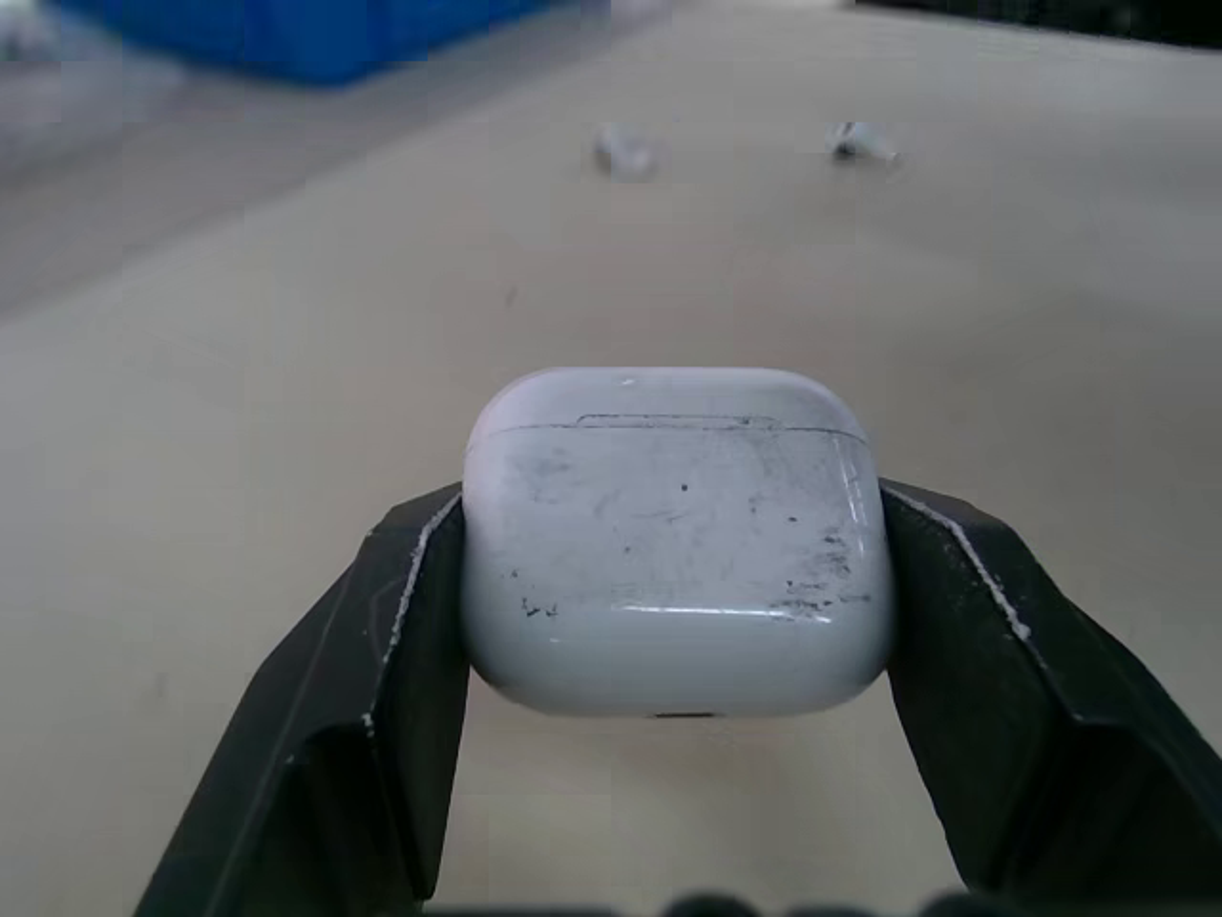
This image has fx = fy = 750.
Prompt: Does the glossy white rounded earbud case at column 676, row 558 measure less than 6 centimeters from side to side? Reply YES or NO.
Response: YES

Prompt: What distance is the glossy white rounded earbud case at column 676, row 558 from the camera at, in cm?
Response: 8.1 centimeters

